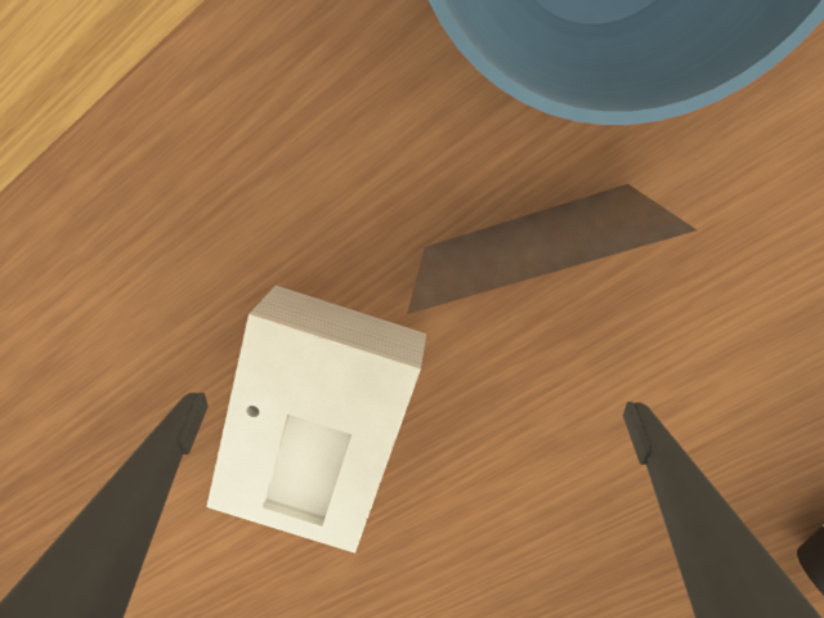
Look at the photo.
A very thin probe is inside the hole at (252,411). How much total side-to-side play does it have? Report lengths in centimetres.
0.5 cm.

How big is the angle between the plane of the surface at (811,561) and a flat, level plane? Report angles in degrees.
83°.

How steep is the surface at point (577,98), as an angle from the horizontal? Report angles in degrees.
74°.

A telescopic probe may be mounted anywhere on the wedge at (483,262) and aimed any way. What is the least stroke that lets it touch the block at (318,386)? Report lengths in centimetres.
1.5 cm.

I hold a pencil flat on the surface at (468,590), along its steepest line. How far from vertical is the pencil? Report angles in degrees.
90°.

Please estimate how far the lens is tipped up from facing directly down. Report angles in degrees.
22°.

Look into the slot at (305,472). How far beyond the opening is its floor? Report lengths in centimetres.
0.6 cm.

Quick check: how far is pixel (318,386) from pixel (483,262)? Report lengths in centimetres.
7.5 cm.

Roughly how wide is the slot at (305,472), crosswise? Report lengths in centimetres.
2.4 cm.

